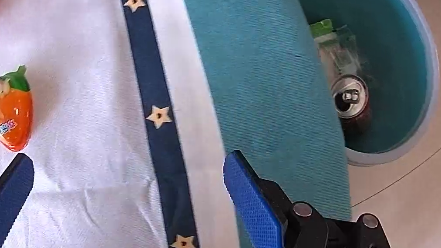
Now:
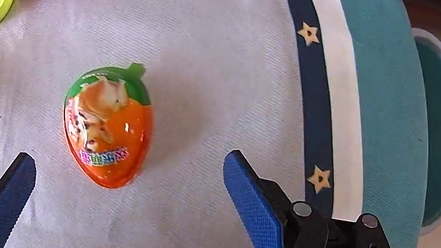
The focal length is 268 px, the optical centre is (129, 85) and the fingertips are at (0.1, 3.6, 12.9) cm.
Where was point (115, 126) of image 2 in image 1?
[4, 107]
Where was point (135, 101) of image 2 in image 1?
[17, 90]
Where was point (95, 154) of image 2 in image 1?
out of view
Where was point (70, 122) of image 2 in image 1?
out of view
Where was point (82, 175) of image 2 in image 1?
[2, 147]
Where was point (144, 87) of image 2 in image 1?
[25, 79]
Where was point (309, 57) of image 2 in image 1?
[136, 20]
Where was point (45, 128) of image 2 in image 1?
out of view
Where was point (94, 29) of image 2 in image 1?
out of view
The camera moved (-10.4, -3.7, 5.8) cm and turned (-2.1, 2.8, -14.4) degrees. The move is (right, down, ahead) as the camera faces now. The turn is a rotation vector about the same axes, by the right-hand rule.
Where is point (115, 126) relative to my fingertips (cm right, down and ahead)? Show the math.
Same point in image 1: (4, 107)
Lens distortion: too large to triangulate
Depth by eye ≈ 13.5 cm
Right of the camera = (x - centre x) × depth / focal length = (115 - 129) × 13.5 / 268 = -0.7 cm
Down from the camera = (y - centre y) × depth / focal length = (126 - 85) × 13.5 / 268 = 2.1 cm
Offset = (right, down, depth) - fingertips = (-0.7, 2.1, 13.5) - (0.1, 3.6, 12.9) = (-0.8, -1.5, 0.6) cm
Would the fingertips close on that exact spot? maybe
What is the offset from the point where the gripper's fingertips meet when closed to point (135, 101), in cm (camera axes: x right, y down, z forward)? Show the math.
Same point in image 1: (17, 90)
Lens distortion: too large to triangulate
Depth by eye ≈ 14.4 cm
Right of the camera = (x - centre x) × depth / focal length = (135 - 129) × 14.4 / 268 = 0.3 cm
Down from the camera = (y - centre y) × depth / focal length = (101 - 85) × 14.4 / 268 = 0.9 cm
Offset = (right, down, depth) - fingertips = (0.3, 0.9, 14.4) - (0.1, 3.6, 12.9) = (0.2, -2.7, 1.5) cm
Would the fingertips close on that exact spot? no
